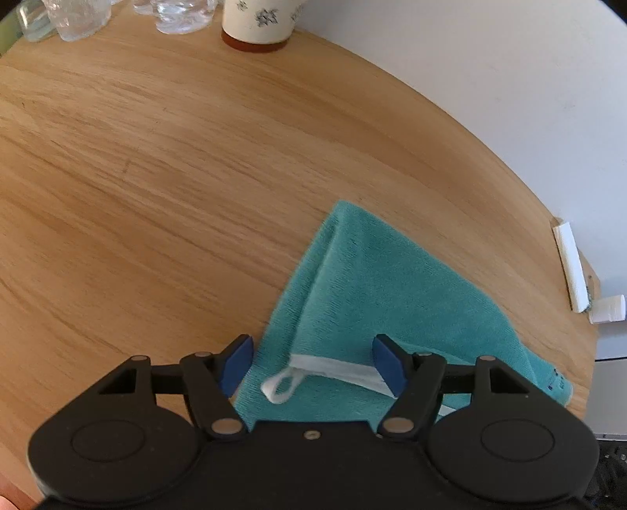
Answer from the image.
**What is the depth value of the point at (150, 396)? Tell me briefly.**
67 mm, roughly.

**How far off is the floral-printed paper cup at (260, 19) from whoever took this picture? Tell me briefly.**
The camera is 168 mm from the floral-printed paper cup at (260, 19).

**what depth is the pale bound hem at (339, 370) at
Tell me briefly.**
I'd say 164 mm.

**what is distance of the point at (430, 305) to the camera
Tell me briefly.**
Roughly 199 mm from the viewpoint.

